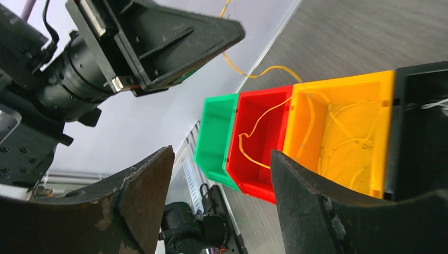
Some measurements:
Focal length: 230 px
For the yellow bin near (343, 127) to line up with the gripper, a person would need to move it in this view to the left.
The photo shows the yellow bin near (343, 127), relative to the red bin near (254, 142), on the right.
